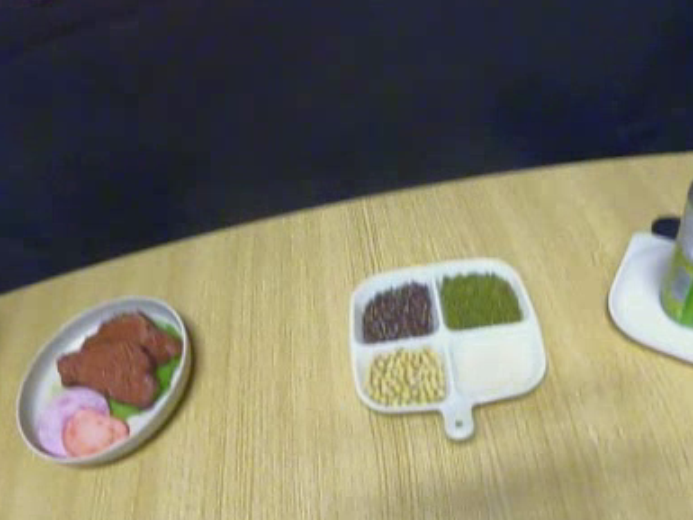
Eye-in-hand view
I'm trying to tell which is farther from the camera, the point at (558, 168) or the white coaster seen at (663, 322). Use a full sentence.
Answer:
Of the point at (558, 168) and the white coaster seen at (663, 322), the more remote from the camera is the point at (558, 168).
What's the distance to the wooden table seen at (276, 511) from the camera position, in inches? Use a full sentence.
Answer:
The z-distance from the camera to the wooden table seen at (276, 511) is 15.9 inches.
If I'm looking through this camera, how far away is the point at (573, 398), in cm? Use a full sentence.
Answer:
The point at (573, 398) appears at a camera distance of 42.0 centimeters.
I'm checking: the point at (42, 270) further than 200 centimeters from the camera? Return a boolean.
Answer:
False
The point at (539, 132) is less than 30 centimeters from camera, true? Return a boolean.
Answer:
False
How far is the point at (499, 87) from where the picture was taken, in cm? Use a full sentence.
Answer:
The camera sees the point at (499, 87) at a depth of 62.4 centimeters.
